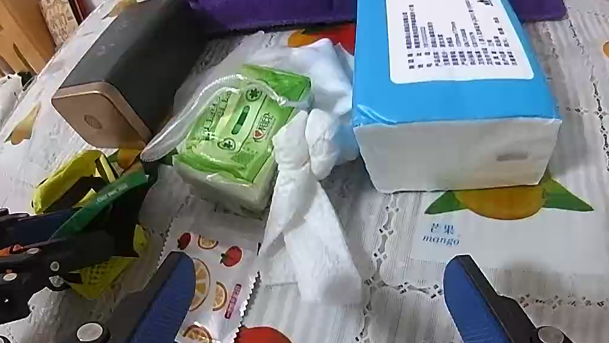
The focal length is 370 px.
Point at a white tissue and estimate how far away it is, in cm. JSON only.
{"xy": [306, 250], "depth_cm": 16.7}
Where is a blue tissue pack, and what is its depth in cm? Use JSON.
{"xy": [456, 106], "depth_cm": 13.8}
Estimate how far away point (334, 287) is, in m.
0.158
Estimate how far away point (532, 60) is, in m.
0.143
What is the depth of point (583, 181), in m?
0.159
